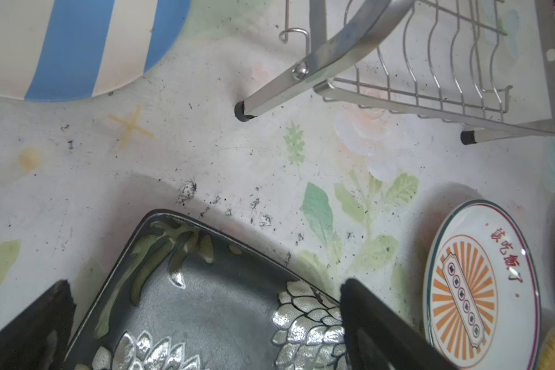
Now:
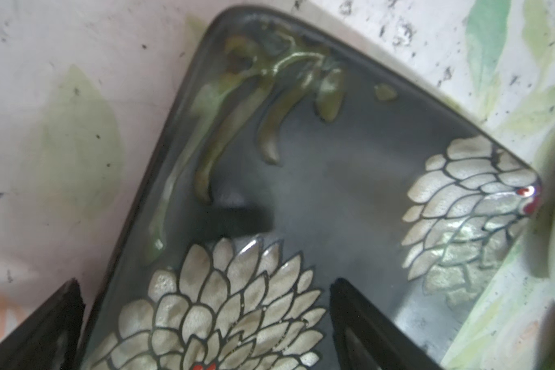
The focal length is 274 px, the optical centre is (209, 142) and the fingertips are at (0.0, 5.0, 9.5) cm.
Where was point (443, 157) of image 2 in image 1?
[288, 294]
